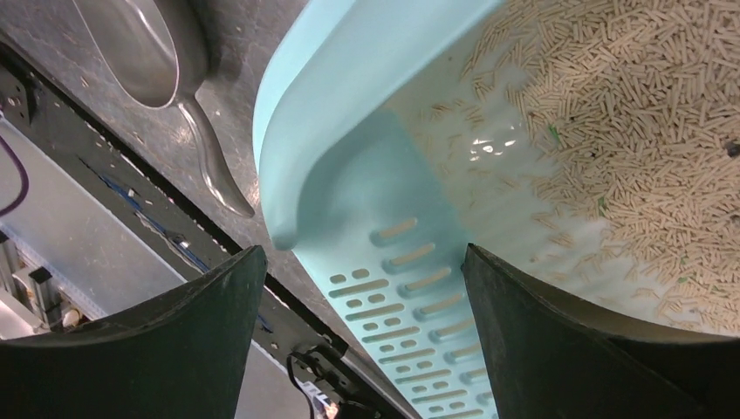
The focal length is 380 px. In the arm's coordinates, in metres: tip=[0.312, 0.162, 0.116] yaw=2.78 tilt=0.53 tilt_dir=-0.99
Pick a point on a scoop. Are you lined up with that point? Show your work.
Scoop: pixel (145, 30)
Spot straight below the gripper: (363, 254)
Error right in the image ≈ -0.228 m
Error up in the image ≈ 0.058 m
Image right, in the arm's axes = (cos(yaw), sin(yaw)) = (cos(2.78), sin(2.78)) = (-0.935, 0.354)
Image up, in the arm's axes = (-sin(yaw), cos(yaw)) = (-0.354, -0.935)
Move = error right × image right + error up × image up = -0.228 × (-0.935, 0.354) + 0.058 × (-0.354, -0.935) = (0.193, -0.135) m
New position = tip + move = (0.312, 0.162) + (0.193, -0.135) = (0.505, 0.027) m
Distance to move = √(0.193² + (-0.135)²) = 0.236 m
Lined up (within 0.02 m)? 0.236 ≥ 0.02, so no
